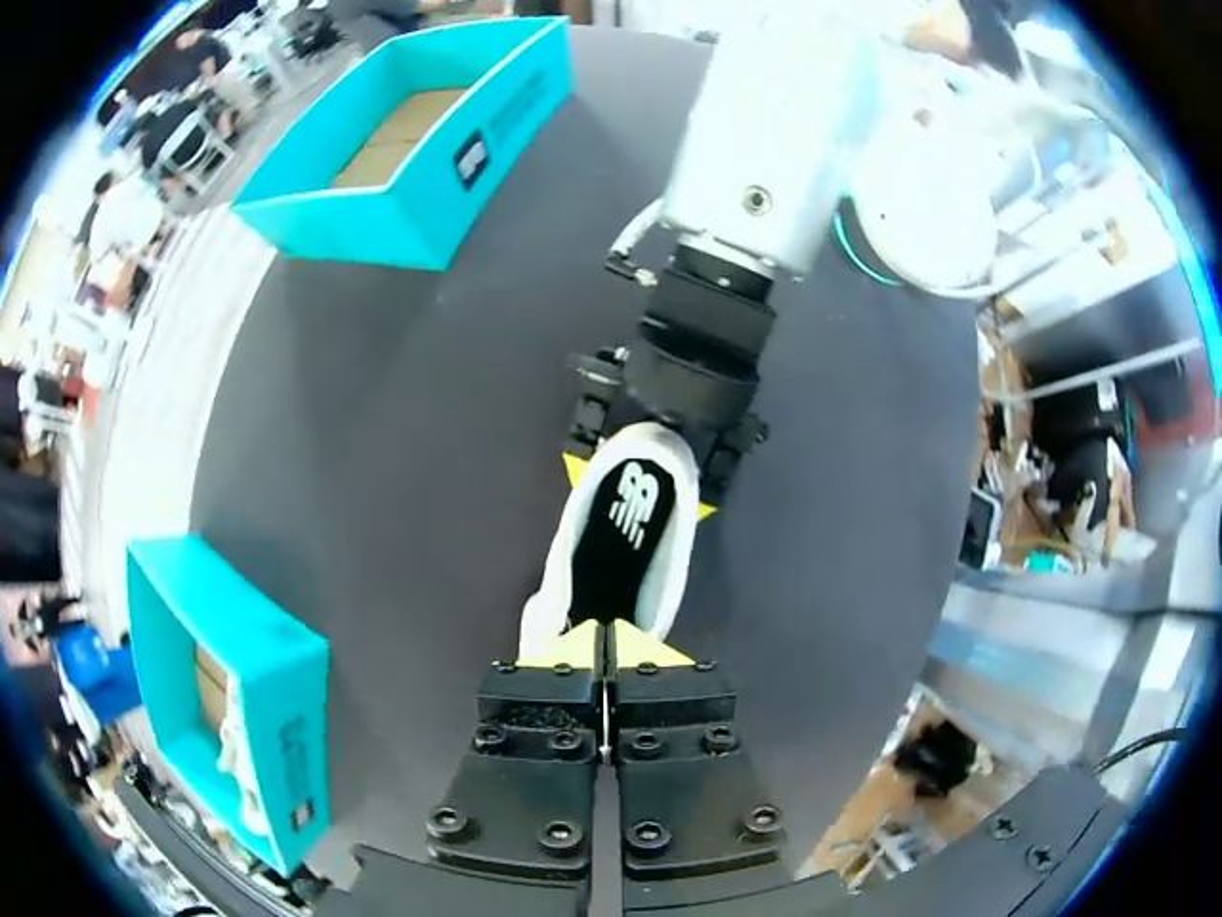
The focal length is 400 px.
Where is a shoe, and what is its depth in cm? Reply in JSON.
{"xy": [625, 533], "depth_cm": 29.9}
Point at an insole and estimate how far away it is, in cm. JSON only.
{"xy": [634, 497], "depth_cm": 30.0}
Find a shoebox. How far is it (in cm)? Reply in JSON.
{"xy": [384, 176], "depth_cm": 37.5}
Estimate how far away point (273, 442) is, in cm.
35.0
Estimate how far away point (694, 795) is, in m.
0.05
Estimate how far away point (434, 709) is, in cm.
32.4
